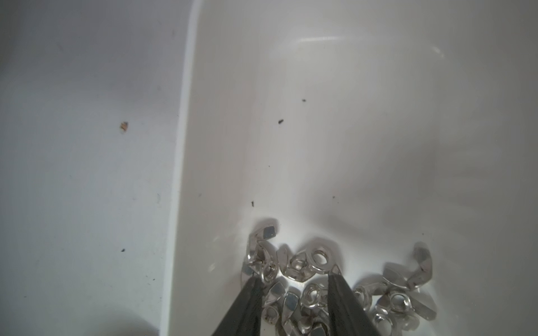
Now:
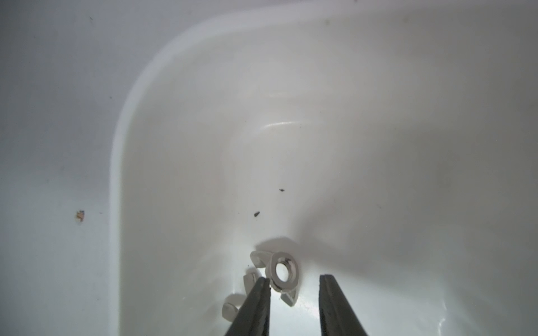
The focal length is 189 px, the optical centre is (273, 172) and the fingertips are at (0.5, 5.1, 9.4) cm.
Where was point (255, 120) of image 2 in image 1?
[292, 34]
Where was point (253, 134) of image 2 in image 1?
[288, 47]
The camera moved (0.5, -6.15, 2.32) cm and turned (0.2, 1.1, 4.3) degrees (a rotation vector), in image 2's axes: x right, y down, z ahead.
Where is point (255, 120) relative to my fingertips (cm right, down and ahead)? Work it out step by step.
Same point in image 1: (292, 34)
Lens distortion: small, but non-square pixels can throw off triangulation
Estimated depth ≈ 11.3 cm
Right of the camera ≈ -1.1 cm
Down from the camera ≈ -2.9 cm
Offset = (right, down, depth) − fingertips = (-1.1, -2.9, 11.3) − (0.5, 5.1, 9.4) = (-1.6, -8.0, 1.9) cm
If I closed now, would that point be between the fingertips? no
